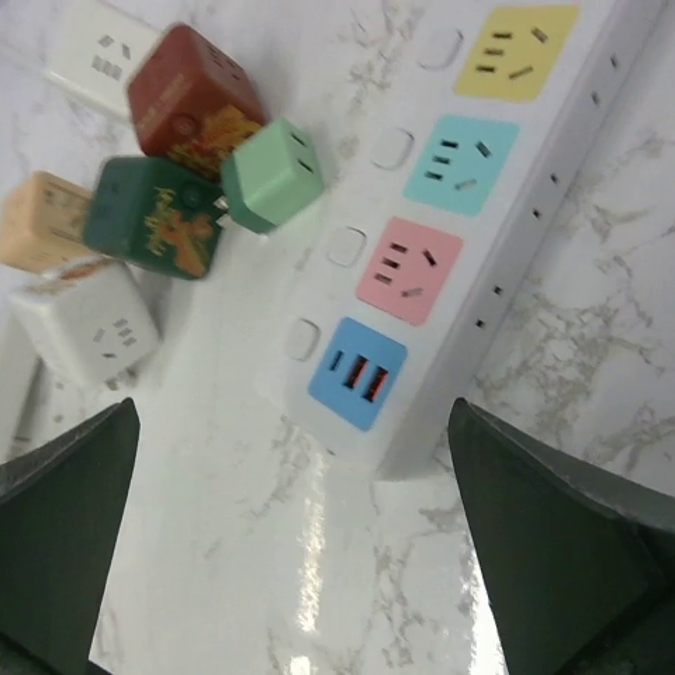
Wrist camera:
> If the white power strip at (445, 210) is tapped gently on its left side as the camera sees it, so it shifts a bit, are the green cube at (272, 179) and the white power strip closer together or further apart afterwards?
further apart
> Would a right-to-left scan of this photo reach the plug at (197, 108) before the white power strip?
no
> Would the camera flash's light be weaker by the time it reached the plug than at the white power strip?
yes
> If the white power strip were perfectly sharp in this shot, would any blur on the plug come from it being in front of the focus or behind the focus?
behind the focus
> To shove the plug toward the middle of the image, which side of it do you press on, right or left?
left
